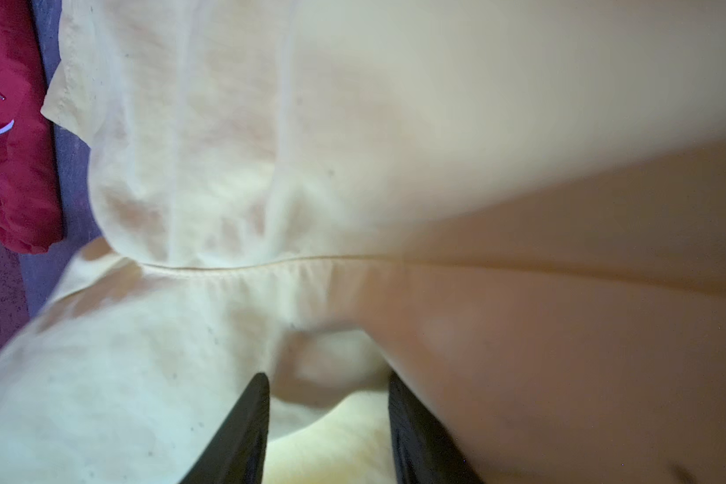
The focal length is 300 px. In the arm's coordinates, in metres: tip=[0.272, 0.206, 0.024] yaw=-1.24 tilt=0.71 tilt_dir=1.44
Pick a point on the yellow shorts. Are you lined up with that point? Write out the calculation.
Yellow shorts: pixel (182, 147)
Going straight down, the gripper lands at: (339, 374)
Gap right in the image ~ -0.057 m
Gap up in the image ~ 0.072 m
Image right, in the arm's axes = (cos(yaw), sin(yaw)) = (cos(-1.24), sin(-1.24)) = (0.325, -0.946)
Image up, in the arm's axes = (-sin(yaw), cos(yaw)) = (0.946, 0.325)
Move = gap right * image right + gap up * image up = -0.057 * (0.325, -0.946) + 0.072 * (0.946, 0.325) = (0.050, 0.077) m
New position = tip + move = (0.272, 0.206) + (0.050, 0.077) = (0.322, 0.283) m
Length of the move = sqrt(0.050**2 + 0.077**2) = 0.092 m
Lined up (within 0.02 m)? 0.092 >= 0.02, so no
